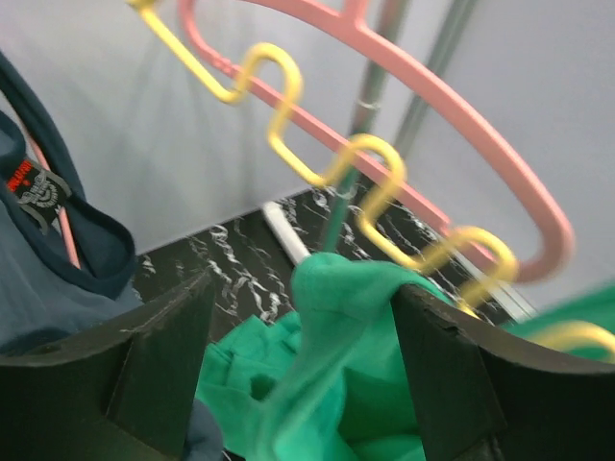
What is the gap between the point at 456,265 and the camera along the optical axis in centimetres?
72.7

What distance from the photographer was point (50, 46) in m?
0.352

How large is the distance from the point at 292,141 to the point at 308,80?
115mm

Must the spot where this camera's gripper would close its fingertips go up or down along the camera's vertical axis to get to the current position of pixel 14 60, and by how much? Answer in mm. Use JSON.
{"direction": "up", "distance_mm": 181}

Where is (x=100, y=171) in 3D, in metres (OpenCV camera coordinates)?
(-0.271, -0.082, 0.484)

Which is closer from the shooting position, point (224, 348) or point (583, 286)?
point (224, 348)

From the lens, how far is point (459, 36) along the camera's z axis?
2.156ft

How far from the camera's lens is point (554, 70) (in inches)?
21.89

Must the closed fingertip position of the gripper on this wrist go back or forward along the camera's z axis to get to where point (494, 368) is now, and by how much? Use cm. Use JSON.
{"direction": "back", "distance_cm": 7.8}

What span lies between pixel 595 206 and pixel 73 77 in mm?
729

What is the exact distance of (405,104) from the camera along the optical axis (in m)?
0.775

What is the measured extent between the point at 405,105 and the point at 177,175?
48.9cm

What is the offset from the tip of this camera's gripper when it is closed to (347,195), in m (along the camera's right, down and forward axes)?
(0.046, -0.064, 0.284)

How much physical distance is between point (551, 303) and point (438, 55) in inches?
20.18

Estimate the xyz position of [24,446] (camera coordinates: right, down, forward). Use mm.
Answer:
(-41, 30, 53)

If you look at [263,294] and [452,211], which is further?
[452,211]

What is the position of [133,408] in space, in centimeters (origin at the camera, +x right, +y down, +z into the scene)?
(-3.7, 3.7, 7.9)

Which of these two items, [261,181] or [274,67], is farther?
[261,181]

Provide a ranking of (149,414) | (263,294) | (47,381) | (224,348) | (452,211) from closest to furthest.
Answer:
1. (47,381)
2. (149,414)
3. (224,348)
4. (263,294)
5. (452,211)

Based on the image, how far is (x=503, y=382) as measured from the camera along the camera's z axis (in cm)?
6.8

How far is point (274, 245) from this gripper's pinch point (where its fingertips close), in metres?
0.548

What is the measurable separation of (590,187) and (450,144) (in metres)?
0.264

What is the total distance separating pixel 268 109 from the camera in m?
0.565

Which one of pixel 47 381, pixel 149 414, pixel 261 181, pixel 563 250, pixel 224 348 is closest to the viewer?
pixel 47 381

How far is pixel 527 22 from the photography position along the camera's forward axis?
22.11 inches

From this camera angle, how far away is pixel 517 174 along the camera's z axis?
217 millimetres

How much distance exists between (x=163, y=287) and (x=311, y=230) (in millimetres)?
286
